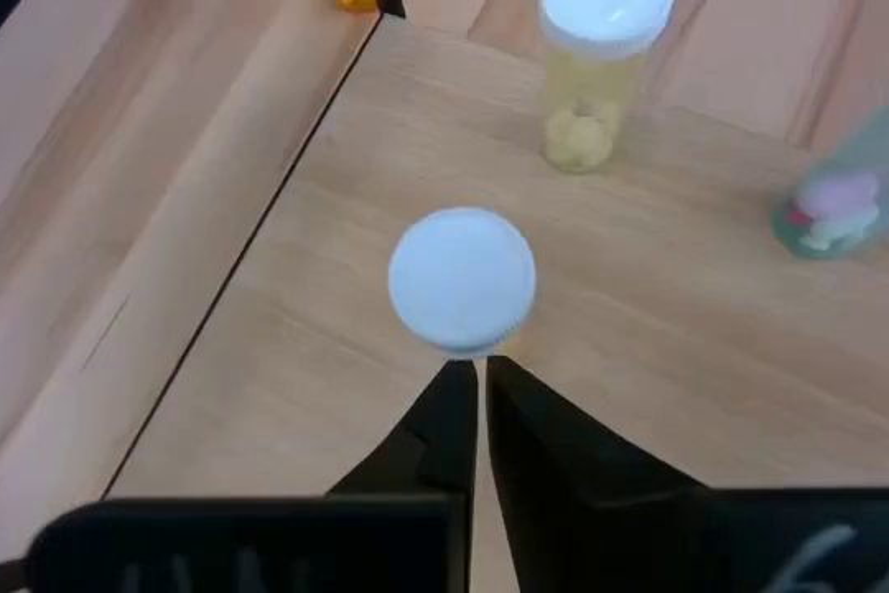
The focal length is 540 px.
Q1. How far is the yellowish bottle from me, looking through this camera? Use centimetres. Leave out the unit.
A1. 12.0

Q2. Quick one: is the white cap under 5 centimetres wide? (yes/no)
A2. Yes

